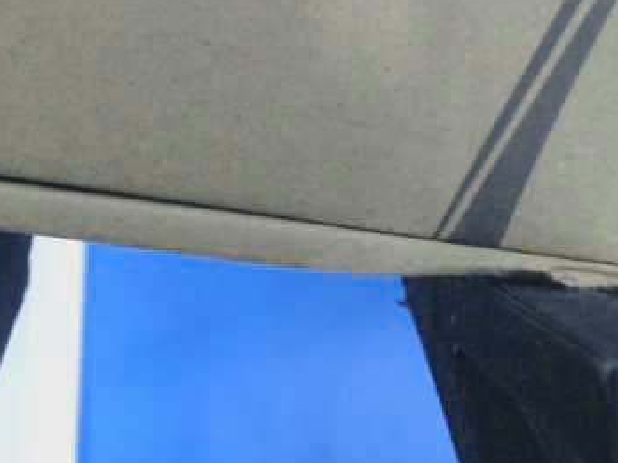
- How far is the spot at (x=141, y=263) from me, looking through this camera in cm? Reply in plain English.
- 34.1 centimetres.
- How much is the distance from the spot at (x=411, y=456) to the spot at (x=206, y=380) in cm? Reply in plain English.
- Roughly 6.5 centimetres.
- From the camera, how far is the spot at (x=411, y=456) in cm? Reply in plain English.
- Approximately 31.1 centimetres.
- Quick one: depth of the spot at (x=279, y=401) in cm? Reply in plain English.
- Close to 32.7 centimetres.
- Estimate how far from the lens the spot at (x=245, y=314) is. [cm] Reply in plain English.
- Close to 32.9 centimetres.
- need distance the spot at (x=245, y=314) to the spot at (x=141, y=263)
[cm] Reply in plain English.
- It's about 3.7 centimetres.
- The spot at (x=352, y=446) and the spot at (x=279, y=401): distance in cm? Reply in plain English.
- That's roughly 2.5 centimetres.
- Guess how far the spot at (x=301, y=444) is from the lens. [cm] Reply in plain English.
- I'd say 32.4 centimetres.
